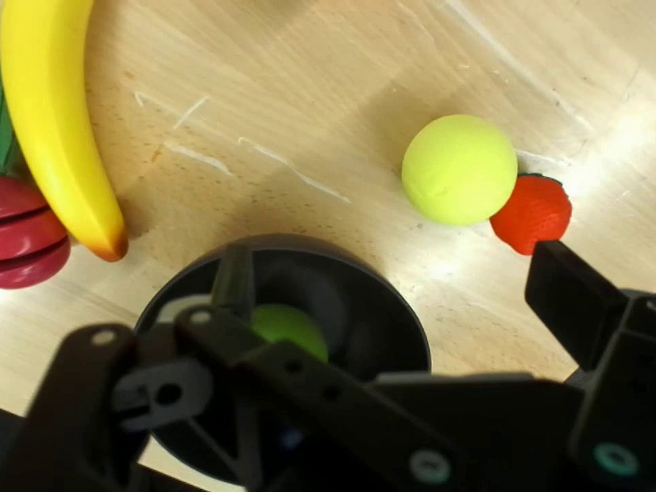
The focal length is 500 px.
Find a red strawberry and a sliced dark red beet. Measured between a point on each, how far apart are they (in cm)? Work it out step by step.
Red strawberry: pixel (533, 212), depth ≈ 28.3 cm
Sliced dark red beet: pixel (12, 231), depth ≈ 26.6 cm
Difference across the image ≈ 28.4 cm
Depth difference = 28.3 − 26.6 = 1.7 cm
Total distance = √(difference across the image² + depth difference²) = √(28.4² + 1.7²) = 28.5 cm
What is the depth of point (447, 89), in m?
0.293
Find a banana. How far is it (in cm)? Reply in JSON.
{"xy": [49, 123], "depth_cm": 25.2}
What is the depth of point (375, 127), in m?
0.300
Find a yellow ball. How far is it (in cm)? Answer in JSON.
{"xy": [459, 169], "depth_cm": 25.5}
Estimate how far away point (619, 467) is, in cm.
6.7
